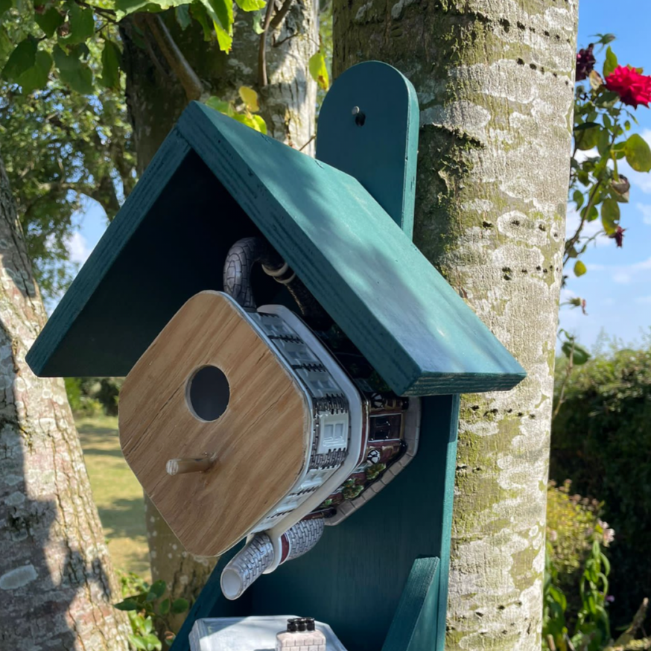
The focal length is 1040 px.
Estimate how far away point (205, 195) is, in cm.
68.1
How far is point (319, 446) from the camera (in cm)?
60.9
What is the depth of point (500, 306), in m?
0.746
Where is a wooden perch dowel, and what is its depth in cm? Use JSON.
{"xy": [188, 465], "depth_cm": 61.2}
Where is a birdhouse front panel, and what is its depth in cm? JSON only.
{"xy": [213, 422], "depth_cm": 63.1}
